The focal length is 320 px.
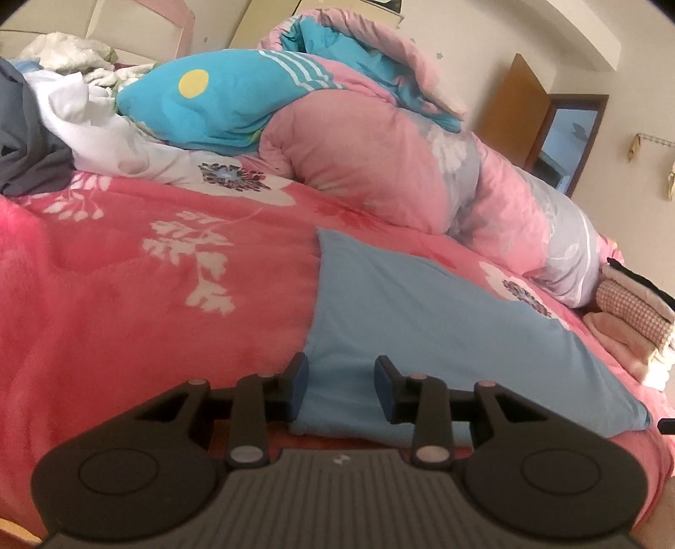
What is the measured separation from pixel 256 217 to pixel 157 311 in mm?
211

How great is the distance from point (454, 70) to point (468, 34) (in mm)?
413

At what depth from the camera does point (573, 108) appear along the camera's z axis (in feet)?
6.319

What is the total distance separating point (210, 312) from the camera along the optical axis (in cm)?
15.6

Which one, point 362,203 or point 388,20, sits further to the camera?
point 388,20

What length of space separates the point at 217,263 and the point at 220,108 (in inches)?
15.46

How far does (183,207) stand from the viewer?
0.909 ft

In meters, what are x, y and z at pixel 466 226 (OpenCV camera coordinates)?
(0.294, -0.144, 0.677)

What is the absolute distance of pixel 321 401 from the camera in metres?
0.134

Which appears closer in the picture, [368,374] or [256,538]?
[256,538]

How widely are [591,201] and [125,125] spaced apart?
244.7cm

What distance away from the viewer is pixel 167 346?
124 millimetres

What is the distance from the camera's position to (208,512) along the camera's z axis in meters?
0.041

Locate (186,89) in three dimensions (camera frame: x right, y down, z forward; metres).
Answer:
(-0.261, -0.340, 0.410)

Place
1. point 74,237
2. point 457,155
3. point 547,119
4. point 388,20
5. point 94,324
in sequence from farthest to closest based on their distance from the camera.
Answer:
1. point 547,119
2. point 388,20
3. point 457,155
4. point 74,237
5. point 94,324

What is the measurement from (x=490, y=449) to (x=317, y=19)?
0.966 m

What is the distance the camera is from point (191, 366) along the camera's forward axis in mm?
122

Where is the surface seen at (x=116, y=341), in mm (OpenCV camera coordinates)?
(-95, 22, 109)

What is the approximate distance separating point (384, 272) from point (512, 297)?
0.378 meters

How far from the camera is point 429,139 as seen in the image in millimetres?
562

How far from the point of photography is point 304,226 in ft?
1.202

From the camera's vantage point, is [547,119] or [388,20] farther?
[547,119]

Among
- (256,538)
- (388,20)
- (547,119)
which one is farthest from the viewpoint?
(547,119)
